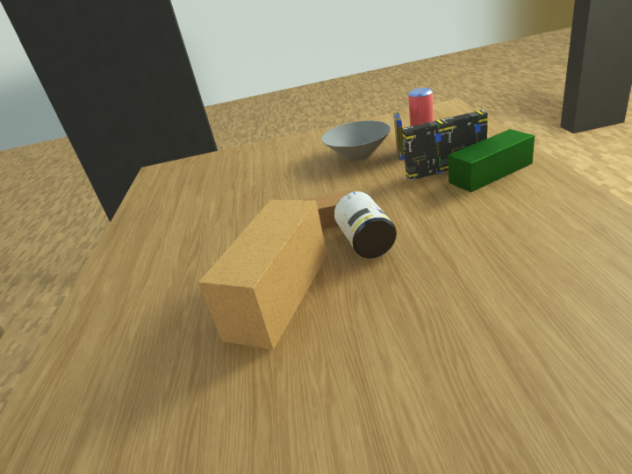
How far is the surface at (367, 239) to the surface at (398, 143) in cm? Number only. 39
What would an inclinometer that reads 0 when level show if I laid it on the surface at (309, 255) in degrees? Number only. 90
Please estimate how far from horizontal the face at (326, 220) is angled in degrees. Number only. 90
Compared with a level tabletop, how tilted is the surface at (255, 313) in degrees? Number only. 90
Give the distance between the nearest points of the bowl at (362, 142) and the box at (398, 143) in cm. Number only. 1
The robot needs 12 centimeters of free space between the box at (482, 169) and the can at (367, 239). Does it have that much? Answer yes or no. Yes
